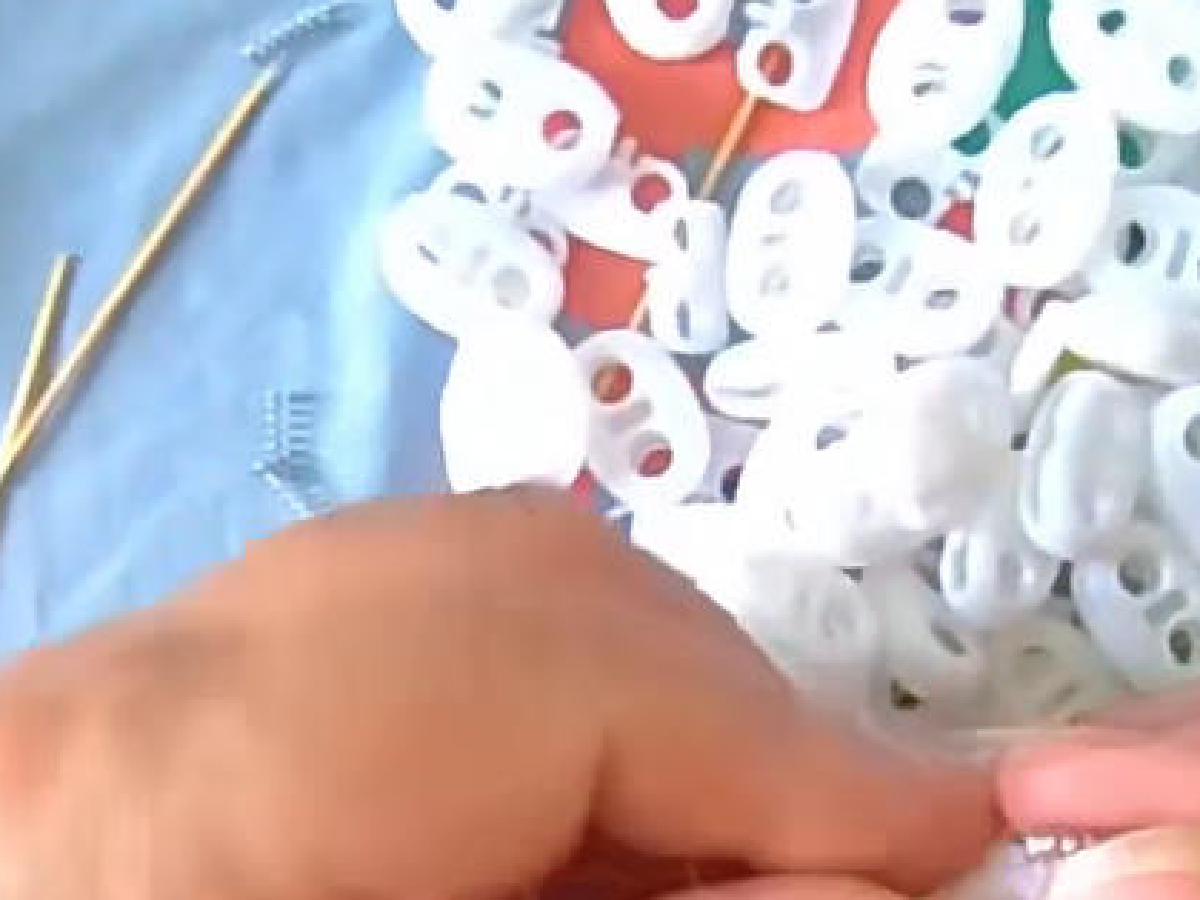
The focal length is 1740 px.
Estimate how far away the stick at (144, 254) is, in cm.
21.3
